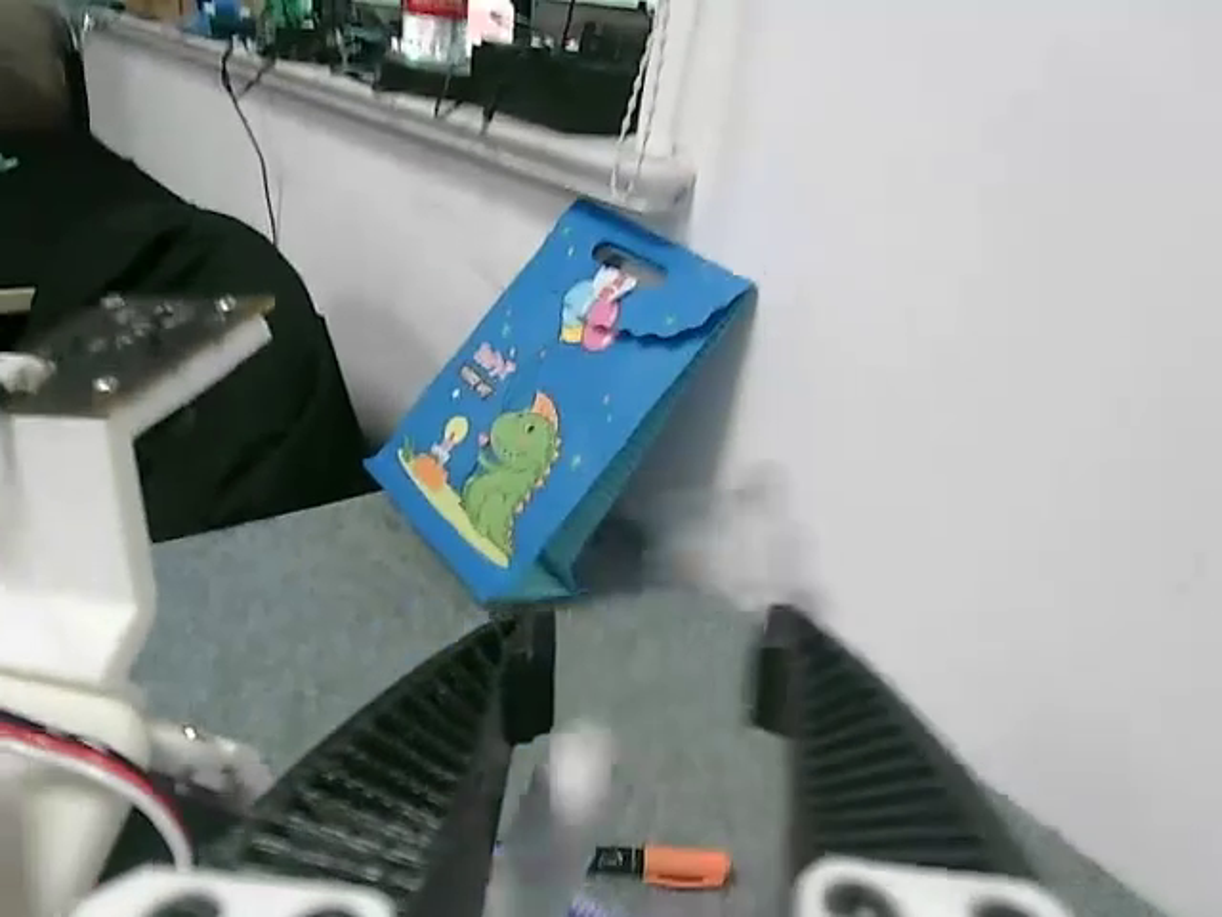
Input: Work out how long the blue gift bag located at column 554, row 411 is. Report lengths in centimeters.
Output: 27.9 centimeters
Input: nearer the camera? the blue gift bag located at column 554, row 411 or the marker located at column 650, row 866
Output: the marker
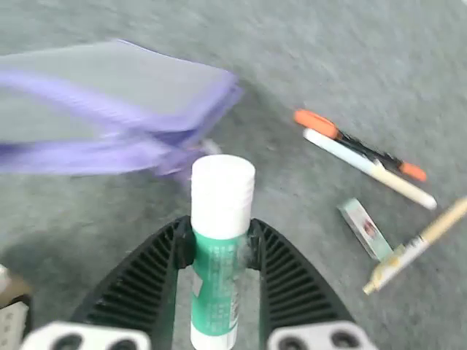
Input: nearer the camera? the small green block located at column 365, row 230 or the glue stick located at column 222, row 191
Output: the glue stick
